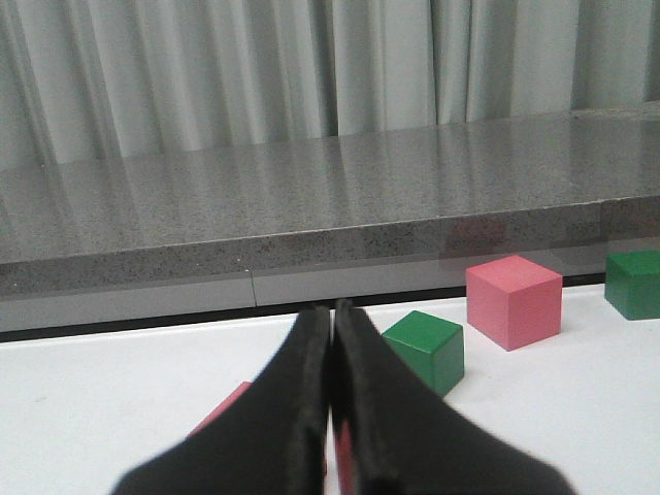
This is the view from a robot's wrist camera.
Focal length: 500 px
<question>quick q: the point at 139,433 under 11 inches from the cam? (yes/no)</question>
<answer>no</answer>
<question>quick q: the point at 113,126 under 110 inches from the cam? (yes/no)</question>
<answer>yes</answer>
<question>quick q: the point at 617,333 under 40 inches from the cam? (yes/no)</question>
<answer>yes</answer>
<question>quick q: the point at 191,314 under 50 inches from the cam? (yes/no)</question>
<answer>yes</answer>
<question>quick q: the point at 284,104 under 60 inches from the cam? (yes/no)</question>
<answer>yes</answer>
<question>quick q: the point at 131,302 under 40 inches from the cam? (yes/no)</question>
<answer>yes</answer>
